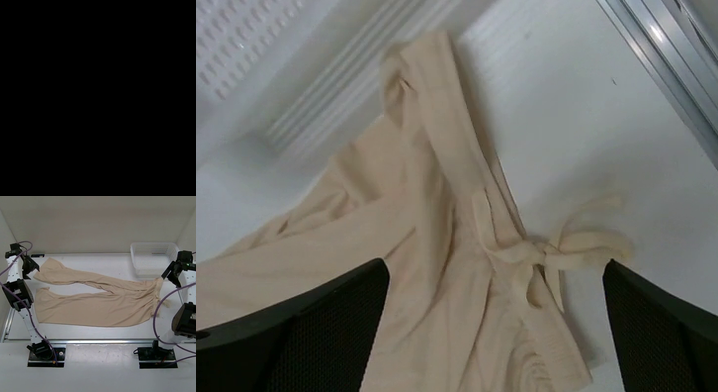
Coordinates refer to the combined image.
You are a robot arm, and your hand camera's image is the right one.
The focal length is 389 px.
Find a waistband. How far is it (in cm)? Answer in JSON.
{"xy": [449, 123], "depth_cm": 29.5}
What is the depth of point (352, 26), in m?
0.274
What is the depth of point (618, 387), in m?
0.352
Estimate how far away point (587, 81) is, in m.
0.280
